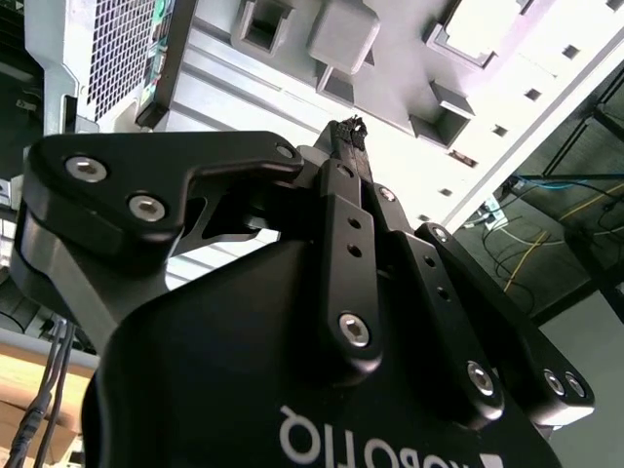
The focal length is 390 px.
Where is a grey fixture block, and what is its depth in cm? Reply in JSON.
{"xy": [345, 28], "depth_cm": 18.3}
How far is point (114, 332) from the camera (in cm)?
6.2
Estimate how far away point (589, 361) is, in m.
1.528
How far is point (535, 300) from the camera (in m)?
1.711
